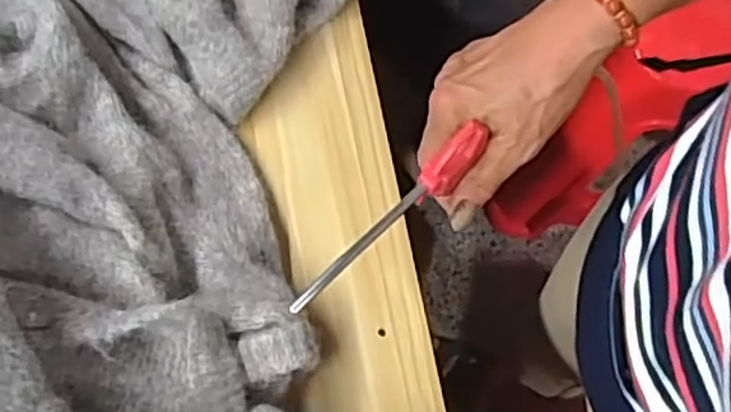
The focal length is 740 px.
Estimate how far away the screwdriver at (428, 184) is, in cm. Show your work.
Edges: (482, 124), (298, 316)
Actual span across the view ≈ 14.7 cm
Apparent span = √((482 − 298)² + (316 − 124)²) = 266 px
Depth = focal length × actual span / apparent span = 740 × 14.7 / 266 = 40.9 cm
